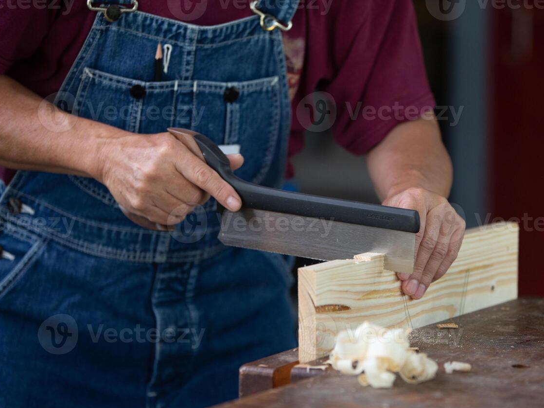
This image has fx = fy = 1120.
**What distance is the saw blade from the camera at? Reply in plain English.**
1.16 meters, roughly.

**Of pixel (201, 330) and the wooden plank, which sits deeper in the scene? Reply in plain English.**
Pixel (201, 330) sits farther back.

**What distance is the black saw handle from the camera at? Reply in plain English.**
It's 1.13 meters away.

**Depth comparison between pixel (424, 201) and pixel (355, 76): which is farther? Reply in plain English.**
Pixel (355, 76).

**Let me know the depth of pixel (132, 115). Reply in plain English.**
Pixel (132, 115) sits about 1.25 meters away.

